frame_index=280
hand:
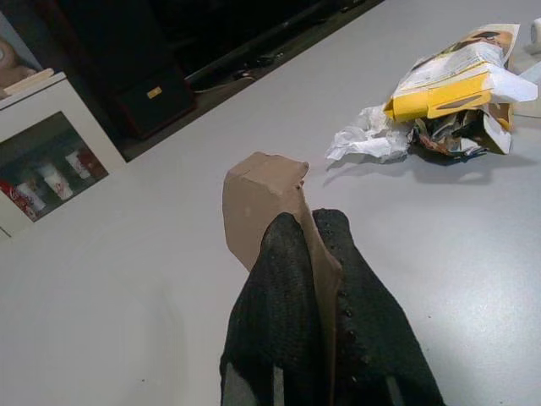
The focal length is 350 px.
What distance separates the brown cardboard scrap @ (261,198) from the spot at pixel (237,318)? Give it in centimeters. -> 6.6 centimeters
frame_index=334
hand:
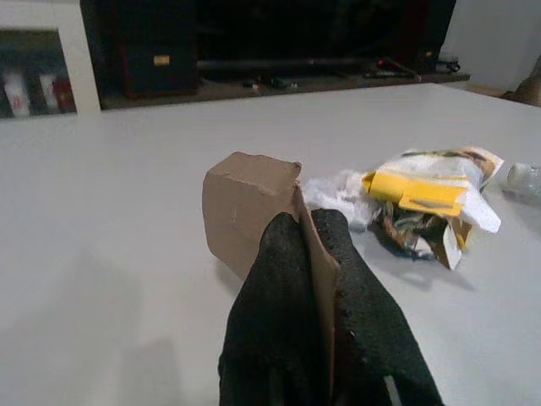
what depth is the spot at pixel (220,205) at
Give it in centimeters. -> 15.1 centimeters
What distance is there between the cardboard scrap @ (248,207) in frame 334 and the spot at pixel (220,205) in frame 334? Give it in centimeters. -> 2.4 centimeters
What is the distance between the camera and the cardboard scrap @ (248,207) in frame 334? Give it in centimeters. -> 13.1 centimeters
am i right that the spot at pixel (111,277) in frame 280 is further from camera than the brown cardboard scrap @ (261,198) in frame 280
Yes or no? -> yes
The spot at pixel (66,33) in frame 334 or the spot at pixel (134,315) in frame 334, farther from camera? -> the spot at pixel (66,33) in frame 334
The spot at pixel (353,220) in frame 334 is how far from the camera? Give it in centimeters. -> 29.9 centimeters
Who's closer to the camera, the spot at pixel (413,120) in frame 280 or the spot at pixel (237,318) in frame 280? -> the spot at pixel (237,318) in frame 280
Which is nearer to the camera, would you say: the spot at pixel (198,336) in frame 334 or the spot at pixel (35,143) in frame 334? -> the spot at pixel (198,336) in frame 334
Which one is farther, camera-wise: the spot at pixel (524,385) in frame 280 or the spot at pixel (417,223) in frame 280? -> the spot at pixel (417,223) in frame 280
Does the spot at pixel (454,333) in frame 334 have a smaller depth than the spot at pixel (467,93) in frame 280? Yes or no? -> yes
